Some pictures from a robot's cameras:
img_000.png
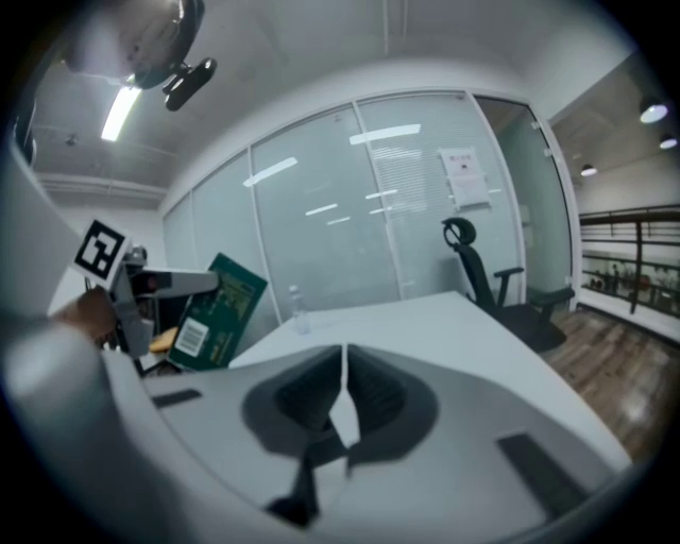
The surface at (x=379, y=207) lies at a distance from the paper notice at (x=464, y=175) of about 72 centimeters.
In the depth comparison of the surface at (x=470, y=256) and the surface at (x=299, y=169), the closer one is the surface at (x=470, y=256).
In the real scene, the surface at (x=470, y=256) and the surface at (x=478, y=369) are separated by 50 centimeters, point to point.
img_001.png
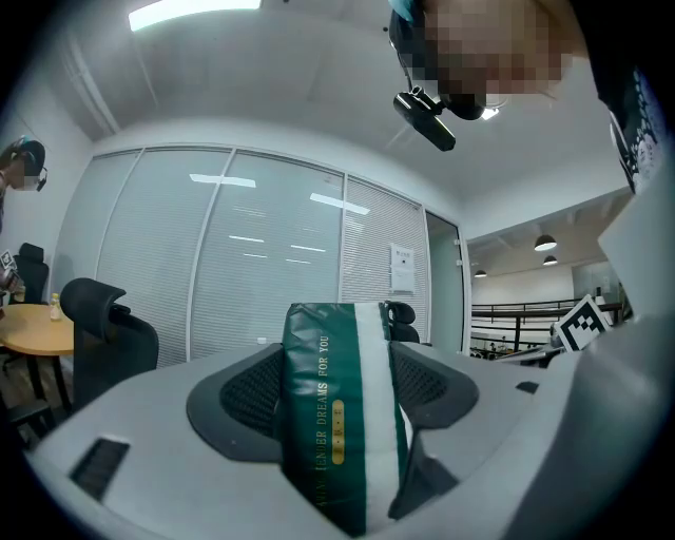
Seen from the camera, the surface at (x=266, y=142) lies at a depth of 126 centimeters.
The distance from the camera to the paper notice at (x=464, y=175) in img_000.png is 93 centimeters.
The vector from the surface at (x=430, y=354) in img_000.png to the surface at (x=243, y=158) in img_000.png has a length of 210 centimeters.
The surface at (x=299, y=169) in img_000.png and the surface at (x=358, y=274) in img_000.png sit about 101 centimeters from each other.
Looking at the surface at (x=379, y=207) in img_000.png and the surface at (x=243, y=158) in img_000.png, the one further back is the surface at (x=243, y=158) in img_000.png.
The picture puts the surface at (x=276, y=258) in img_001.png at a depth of 113 centimeters.
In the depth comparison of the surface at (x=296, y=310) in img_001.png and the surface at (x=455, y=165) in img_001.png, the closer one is the surface at (x=296, y=310) in img_001.png.
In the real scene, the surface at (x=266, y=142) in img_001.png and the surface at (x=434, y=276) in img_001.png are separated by 276 centimeters, point to point.
